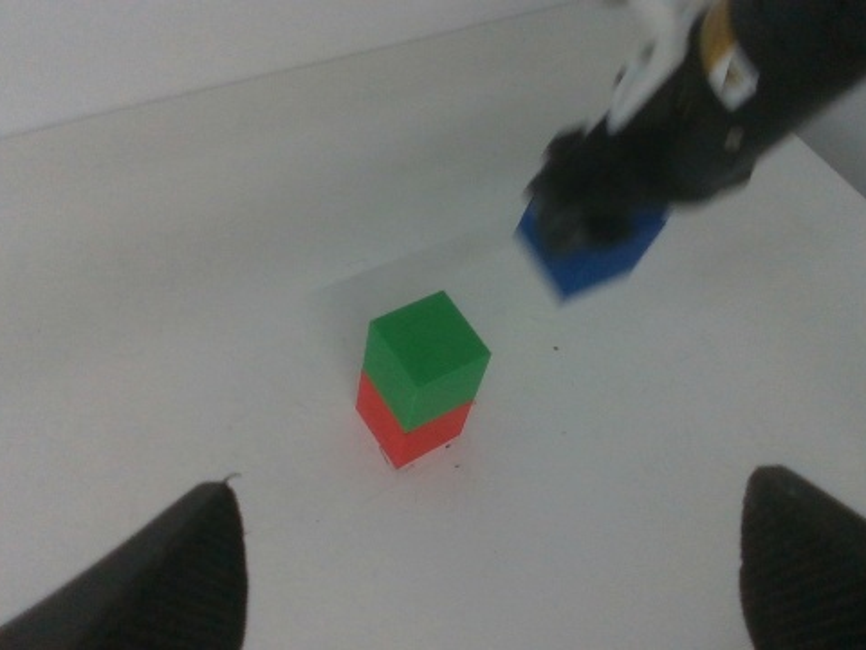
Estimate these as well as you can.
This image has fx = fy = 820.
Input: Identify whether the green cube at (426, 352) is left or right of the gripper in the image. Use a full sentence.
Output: From the hand's current position, the green cube at (426, 352) is to the left.
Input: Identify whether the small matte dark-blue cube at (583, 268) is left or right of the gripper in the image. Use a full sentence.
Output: From the hand's current position, the small matte dark-blue cube at (583, 268) is to the right.
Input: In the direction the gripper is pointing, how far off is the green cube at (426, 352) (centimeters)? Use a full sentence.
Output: To be level with the green cube at (426, 352), the gripper must still advance 30.8 centimeters.
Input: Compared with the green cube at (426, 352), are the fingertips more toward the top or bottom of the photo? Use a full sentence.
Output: The fingertips are nearer the bottom of the photo than the green cube at (426, 352).
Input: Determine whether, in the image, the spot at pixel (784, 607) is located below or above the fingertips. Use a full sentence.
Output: In the image, the spot at pixel (784, 607) is below the fingertips.
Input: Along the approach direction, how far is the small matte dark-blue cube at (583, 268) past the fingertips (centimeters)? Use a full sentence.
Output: The approach-axis offset between the TCP and the small matte dark-blue cube at (583, 268) is 26.7 centimeters.
